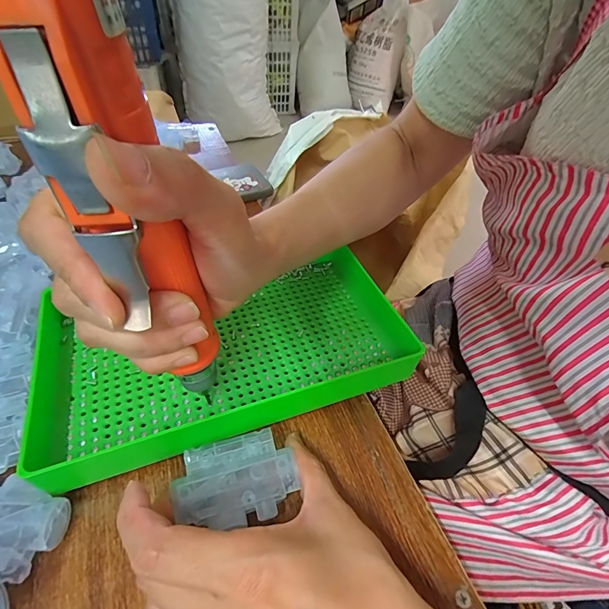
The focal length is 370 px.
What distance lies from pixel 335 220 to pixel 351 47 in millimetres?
2509

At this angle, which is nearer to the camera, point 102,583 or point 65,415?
point 102,583

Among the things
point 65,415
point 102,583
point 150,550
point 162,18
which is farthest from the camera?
point 162,18

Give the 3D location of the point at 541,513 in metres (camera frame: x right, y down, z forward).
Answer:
(0.173, 0.152, 0.272)

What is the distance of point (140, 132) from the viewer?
114mm

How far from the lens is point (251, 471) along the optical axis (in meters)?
0.206

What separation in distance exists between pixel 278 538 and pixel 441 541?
0.352 ft

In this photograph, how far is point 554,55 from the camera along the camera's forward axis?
8.73 inches

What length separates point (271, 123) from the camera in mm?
2138

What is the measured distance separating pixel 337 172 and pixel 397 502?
221mm

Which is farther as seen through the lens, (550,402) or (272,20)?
(272,20)

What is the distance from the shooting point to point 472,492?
0.294 metres

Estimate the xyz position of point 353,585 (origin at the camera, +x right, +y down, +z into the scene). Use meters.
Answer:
(0.021, 0.117, 0.156)

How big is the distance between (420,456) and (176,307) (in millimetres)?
268

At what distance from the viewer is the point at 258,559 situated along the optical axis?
14.9 cm

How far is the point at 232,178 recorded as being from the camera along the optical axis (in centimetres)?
46.1

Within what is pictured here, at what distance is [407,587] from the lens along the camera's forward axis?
0.161 m

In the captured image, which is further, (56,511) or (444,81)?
(444,81)

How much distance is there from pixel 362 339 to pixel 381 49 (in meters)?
2.401

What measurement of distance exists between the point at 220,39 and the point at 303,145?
63.95 inches

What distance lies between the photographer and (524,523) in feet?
0.894

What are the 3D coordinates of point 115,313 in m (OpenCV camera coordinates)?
(-0.067, 0.003, 0.133)

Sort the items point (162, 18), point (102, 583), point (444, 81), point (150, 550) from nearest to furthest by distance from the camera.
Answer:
point (150, 550) → point (102, 583) → point (444, 81) → point (162, 18)
